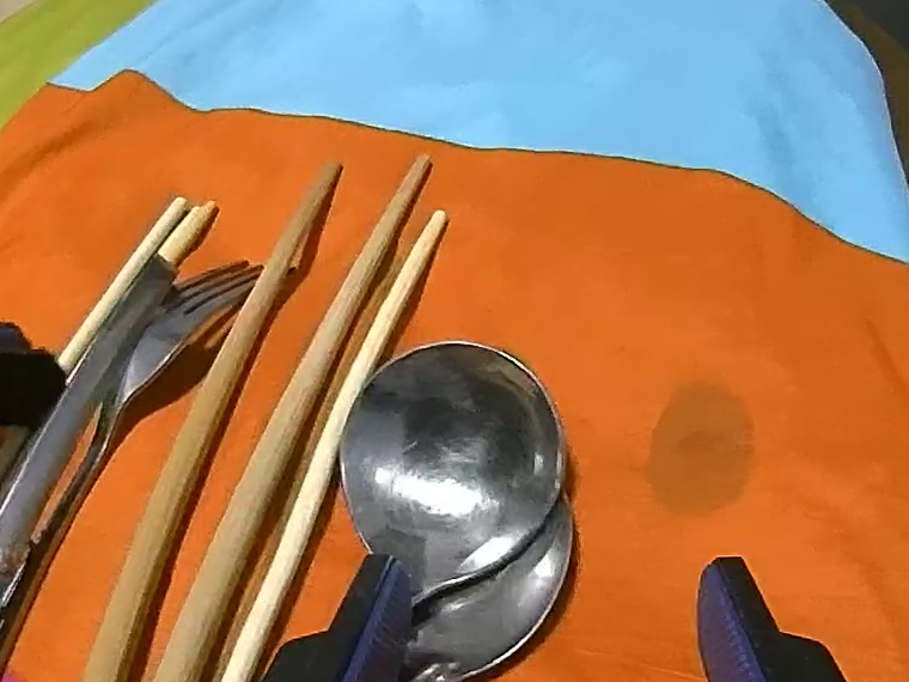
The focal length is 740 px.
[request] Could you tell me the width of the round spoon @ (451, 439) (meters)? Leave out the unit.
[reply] 0.042
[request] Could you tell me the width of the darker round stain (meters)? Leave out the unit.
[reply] 0.021
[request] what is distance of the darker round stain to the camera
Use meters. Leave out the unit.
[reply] 0.148
